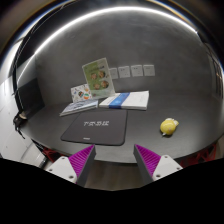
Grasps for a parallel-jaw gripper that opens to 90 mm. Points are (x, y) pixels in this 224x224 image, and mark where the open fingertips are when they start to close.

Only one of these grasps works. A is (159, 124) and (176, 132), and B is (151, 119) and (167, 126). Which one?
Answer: A

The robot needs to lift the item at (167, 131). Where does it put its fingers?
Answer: [[161, 123], [177, 131]]

